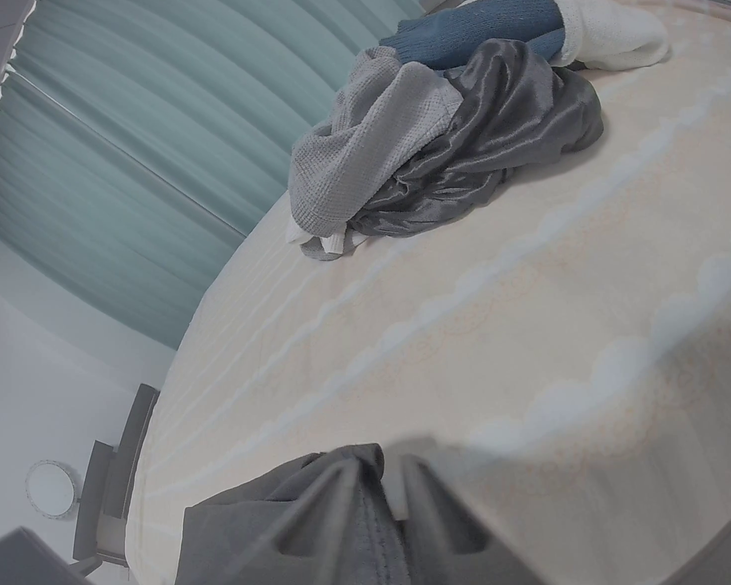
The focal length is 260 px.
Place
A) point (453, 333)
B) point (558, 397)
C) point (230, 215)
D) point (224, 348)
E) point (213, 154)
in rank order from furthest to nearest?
1. point (230, 215)
2. point (213, 154)
3. point (224, 348)
4. point (453, 333)
5. point (558, 397)

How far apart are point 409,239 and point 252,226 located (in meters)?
1.644

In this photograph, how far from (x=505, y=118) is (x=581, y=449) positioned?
7.05 inches

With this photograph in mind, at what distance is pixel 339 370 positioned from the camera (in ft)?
0.561

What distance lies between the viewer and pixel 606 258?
0.087 meters

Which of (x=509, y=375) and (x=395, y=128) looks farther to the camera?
(x=395, y=128)

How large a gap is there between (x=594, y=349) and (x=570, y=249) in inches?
2.02

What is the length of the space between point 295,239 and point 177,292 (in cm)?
213.9

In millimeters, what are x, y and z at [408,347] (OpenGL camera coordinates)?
(24, -30, -140)

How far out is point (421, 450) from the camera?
3.96 inches

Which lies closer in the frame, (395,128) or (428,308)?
(428,308)

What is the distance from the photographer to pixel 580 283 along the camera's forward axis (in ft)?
0.300

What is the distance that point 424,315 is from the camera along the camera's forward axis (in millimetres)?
146

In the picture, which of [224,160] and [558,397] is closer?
[558,397]

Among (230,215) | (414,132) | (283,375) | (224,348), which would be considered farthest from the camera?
(230,215)

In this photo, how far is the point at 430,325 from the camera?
0.453 ft

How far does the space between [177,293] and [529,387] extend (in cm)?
239.5

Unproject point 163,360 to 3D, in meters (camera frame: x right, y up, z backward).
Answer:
(-2.006, -0.608, -2.104)

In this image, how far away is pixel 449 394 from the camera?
108 millimetres

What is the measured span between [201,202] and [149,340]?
5.347 feet

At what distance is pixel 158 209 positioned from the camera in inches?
55.40

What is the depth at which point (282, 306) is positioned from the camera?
314 mm

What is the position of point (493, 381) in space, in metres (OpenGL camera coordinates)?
(0.054, -0.036, -0.097)
